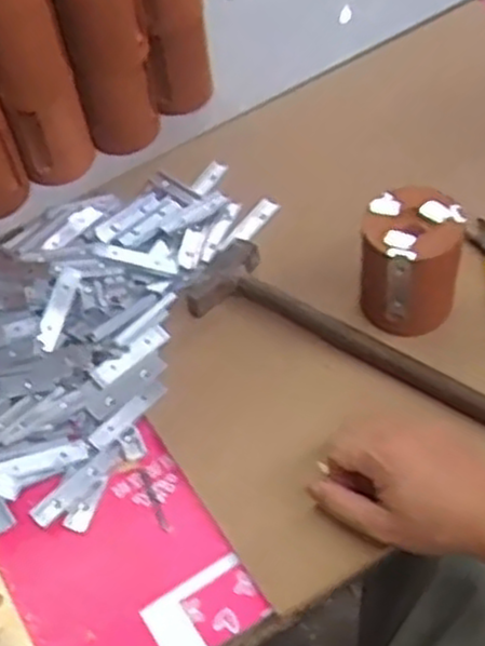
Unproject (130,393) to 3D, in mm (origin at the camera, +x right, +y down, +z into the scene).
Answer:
(-96, 61, 681)

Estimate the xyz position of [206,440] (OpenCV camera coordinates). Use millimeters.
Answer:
(-30, 96, 653)

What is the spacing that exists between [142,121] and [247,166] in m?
0.166

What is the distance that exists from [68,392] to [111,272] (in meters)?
0.119

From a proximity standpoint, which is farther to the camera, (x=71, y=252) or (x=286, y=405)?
(x=71, y=252)

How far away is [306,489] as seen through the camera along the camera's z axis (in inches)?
23.95

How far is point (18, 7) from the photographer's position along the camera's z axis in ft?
2.272

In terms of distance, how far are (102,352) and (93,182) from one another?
1.122ft

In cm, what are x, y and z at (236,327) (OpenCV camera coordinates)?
(-0.7, 0.5, 69.7)

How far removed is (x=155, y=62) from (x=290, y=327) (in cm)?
32.0

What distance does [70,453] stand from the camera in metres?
0.650

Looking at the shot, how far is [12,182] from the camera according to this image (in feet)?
2.636

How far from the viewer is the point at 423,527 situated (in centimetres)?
55.5

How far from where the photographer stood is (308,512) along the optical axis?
0.613m

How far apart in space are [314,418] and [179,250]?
223 millimetres

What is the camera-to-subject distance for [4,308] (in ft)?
2.282

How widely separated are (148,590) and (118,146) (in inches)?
17.93

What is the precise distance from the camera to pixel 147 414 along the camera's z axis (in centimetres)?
67.4

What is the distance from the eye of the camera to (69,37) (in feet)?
2.450
